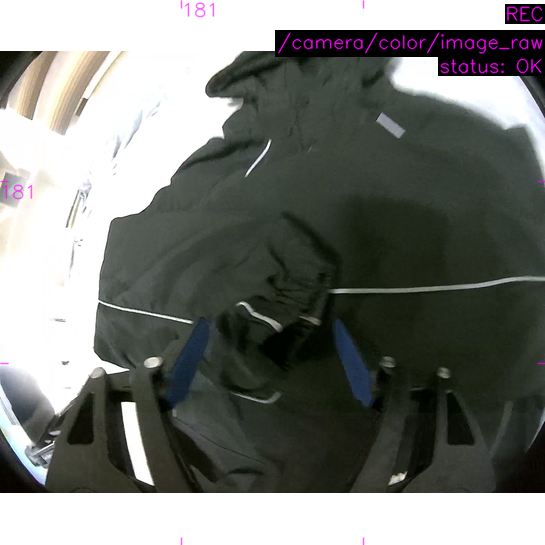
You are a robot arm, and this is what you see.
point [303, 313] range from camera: 0.131 m
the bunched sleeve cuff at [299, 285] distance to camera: 0.139 m
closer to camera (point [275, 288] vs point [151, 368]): Point [151, 368]
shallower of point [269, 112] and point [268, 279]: Point [268, 279]
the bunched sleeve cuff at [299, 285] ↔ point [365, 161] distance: 0.108 m
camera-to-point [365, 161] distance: 0.132 m
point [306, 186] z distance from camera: 0.152 m
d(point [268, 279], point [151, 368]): 0.102 m
